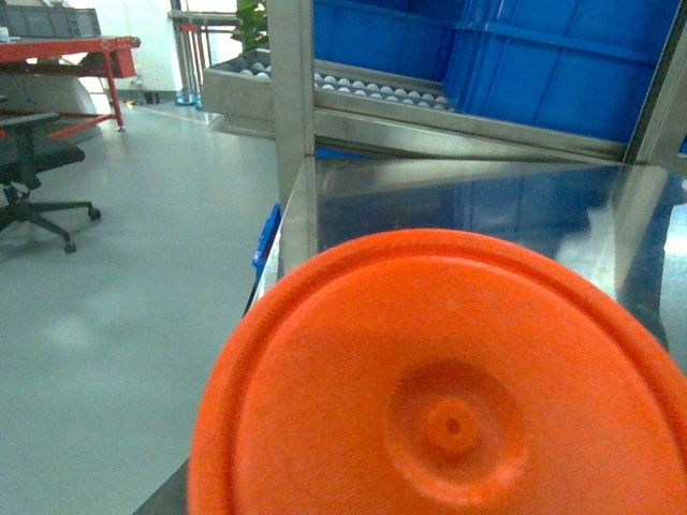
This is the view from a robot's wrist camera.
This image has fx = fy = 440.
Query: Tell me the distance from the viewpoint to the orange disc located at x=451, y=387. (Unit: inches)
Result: The orange disc located at x=451, y=387 sits about 2.9 in away.
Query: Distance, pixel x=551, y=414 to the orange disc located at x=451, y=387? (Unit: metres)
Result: It's about 0.017 m.
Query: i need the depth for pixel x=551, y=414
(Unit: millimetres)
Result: That's 70 mm.
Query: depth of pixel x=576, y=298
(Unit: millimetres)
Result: Somewhere near 81 mm.
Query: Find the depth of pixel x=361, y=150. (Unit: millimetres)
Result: Its depth is about 766 mm.
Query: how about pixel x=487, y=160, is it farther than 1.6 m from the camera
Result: no
